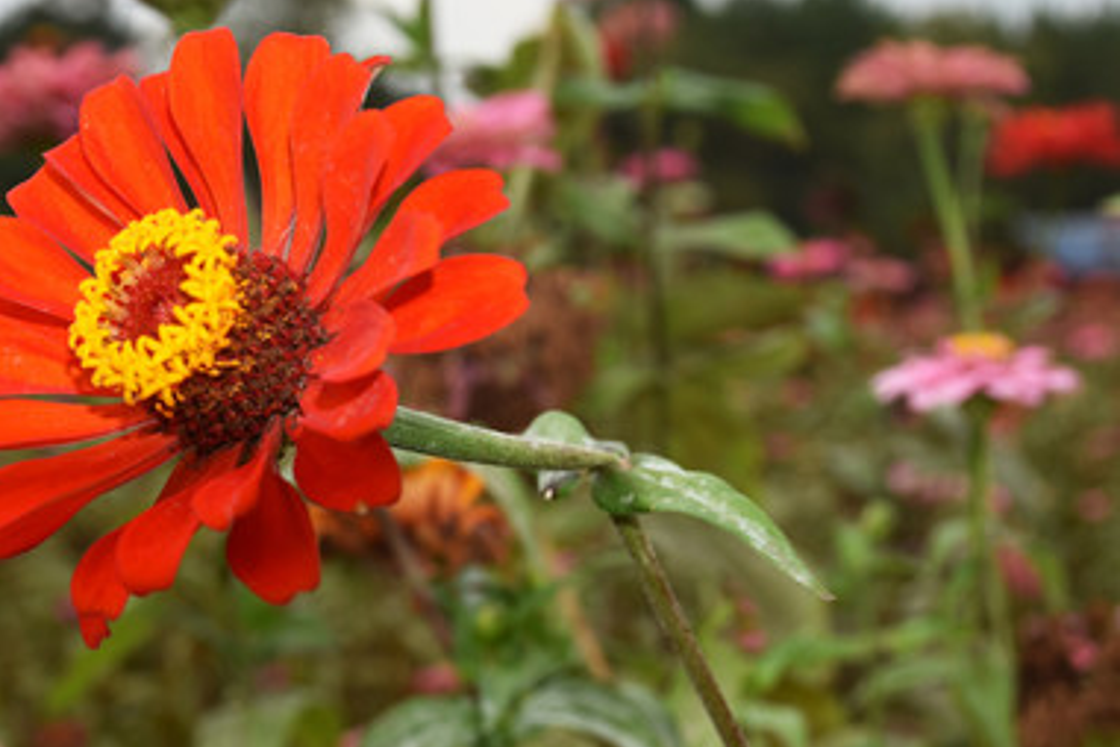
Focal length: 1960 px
1. What width must the gripper clear to close on the flower center disc at (195, 330)?
A. 2.5 inches
B. 1.1 inches
B
2. Pick the nearer of the daisy-like flower at (210, 313) and the flower stem at (492, 445).
A. the flower stem
B. the daisy-like flower
A
3. From the camera, how far is the flower center disc at (195, 330)?
A. 8.8 inches
B. 17.0 inches
C. 4.5 inches
A
